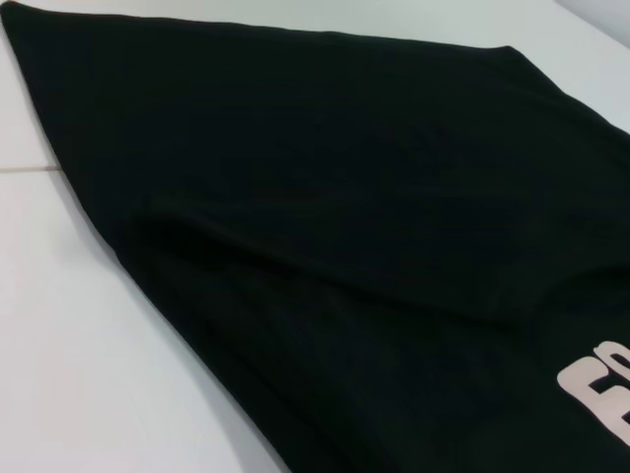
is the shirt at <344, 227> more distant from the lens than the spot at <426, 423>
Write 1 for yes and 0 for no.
1
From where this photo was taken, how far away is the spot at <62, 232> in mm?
~272 mm
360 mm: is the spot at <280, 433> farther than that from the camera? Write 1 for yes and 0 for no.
0
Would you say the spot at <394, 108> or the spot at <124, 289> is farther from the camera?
The spot at <394, 108>
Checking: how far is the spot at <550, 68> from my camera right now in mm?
~701 mm
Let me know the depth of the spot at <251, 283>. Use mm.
~274 mm
